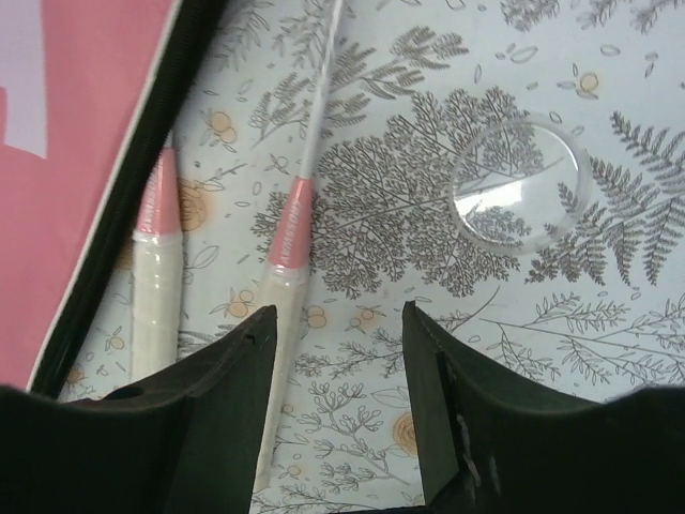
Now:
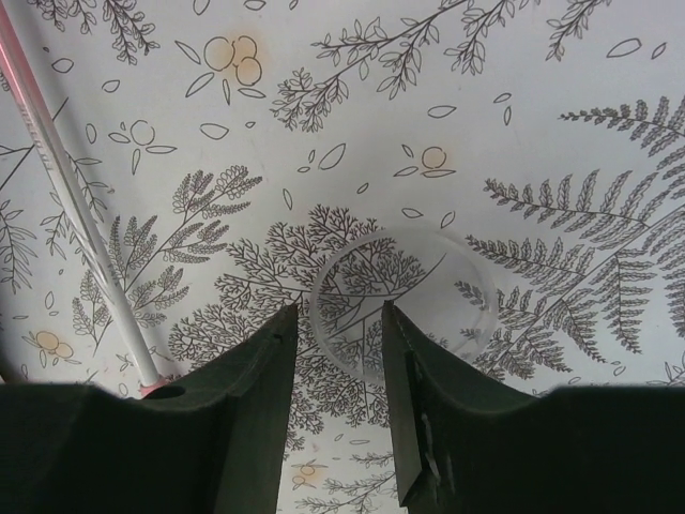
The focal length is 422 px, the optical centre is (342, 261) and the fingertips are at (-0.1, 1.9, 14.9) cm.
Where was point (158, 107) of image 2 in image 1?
out of view
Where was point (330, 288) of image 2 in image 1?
[470, 155]
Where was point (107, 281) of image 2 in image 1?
[319, 90]
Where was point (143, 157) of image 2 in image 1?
[393, 1]
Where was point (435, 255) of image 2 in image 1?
[555, 156]
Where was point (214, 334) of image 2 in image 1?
[362, 163]
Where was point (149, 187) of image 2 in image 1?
[383, 25]
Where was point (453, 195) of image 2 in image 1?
[588, 114]
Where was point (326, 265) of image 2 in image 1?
[478, 136]
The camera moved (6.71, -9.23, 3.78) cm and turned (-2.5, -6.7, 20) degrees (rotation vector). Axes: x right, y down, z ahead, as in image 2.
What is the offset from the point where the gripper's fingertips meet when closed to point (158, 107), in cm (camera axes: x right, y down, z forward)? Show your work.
Match in image 1: out of view, so can't triangulate
Estimated depth ≈ 13.2 cm
Right of the camera = (x - centre x) · depth / focal length = (158 - 342) · 13.2 / 422 = -5.8 cm
Down from the camera = (y - centre y) · depth / focal length = (107 - 261) · 13.2 / 422 = -4.8 cm
From the fingertips = (right, down, depth) - fingertips = (-5.8, -4.8, 13.2) - (-0.1, 1.9, 14.9) = (-5.7, -6.7, -1.7) cm
Between the fingers? no
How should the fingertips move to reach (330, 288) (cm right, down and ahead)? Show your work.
Match in image 1: (470, 155)
Lens distortion: small
With the camera's turn undone = (470, 155) rotated by (2.5, 6.7, -20) degrees = (477, 83)
Parallax in y = 83 - 288 = -205 px
Pixels from centre = 83 - 261 = -178 px
Depth = (focal length · move down - pixels from centre · move ahead) / parallax = (422 · (-9.23) - (-178) · 3.78) / (-205) = (-3895.06 - (-672.84)) / (-205) = -3222.22 / (-205) = 15.7 cm
Right of the camera = (x - centre x) · depth / focal length = (330 - 342) · 15.7 / 422 = -0.4 cm
Down from the camera = (y - centre y) · depth / focal length = (288 - 261) · 15.7 / 422 = 1.0 cm
From the fingertips = (right, down, depth) - fingertips = (-0.4, 1.0, 15.7) - (-0.1, 1.9, 14.9) = (-0.3, -0.9, 0.8) cm
Between the fingers? maybe
